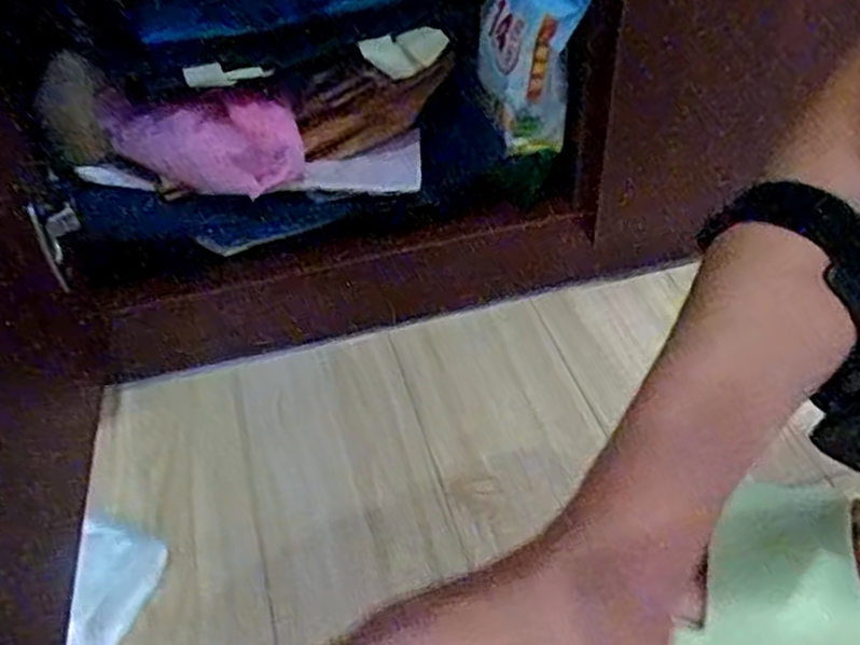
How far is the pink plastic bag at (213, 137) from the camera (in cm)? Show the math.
Edges: (108, 140), (304, 144)
Physical size ≈ 13.6 cm
Apparent size = √((304 − 108)² + (144 − 140)²) = 196 px
Focal length ≈ 820 px
Depth = focal length × physical size / apparent size = 820 × 13.6 / 196 = 56.9 cm
